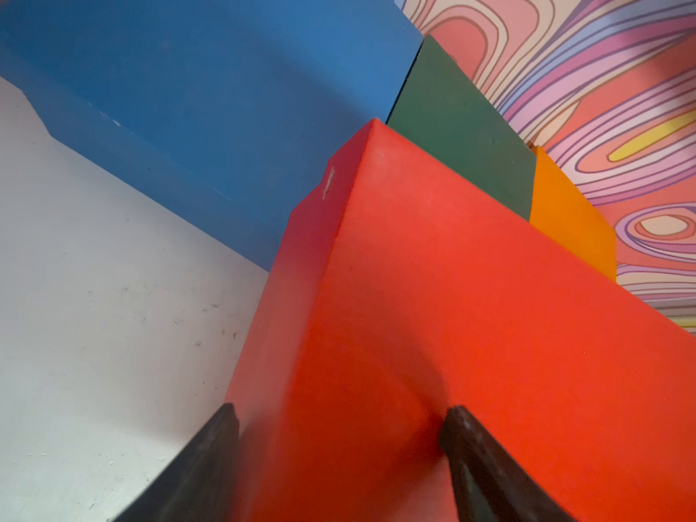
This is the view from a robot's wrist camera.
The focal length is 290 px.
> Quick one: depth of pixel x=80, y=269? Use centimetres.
25.0 centimetres
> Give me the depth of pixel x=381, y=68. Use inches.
13.1 inches
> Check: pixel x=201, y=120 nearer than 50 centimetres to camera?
Yes
